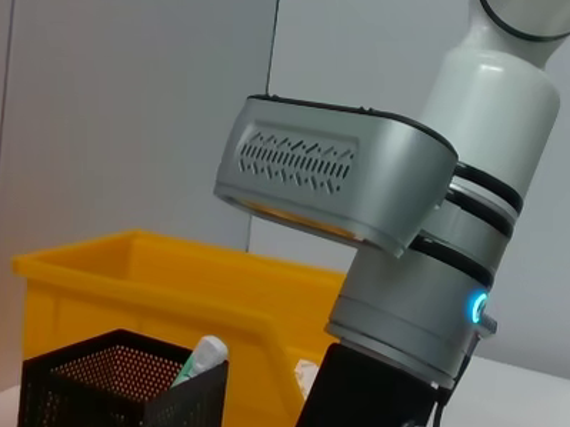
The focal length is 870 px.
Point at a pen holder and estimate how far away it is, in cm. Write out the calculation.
Location: (103, 414)
Endpoints: (20, 406), (223, 406)
Size in the image = 223 − 20 = 203 px
True size ≈ 9.6 cm
Distance from the camera = focal length × true size ÷ size in the image = 870 × 9.6 ÷ 203 = 41.1 cm
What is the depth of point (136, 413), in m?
0.382
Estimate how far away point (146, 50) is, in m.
0.748
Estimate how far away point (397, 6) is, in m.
0.923
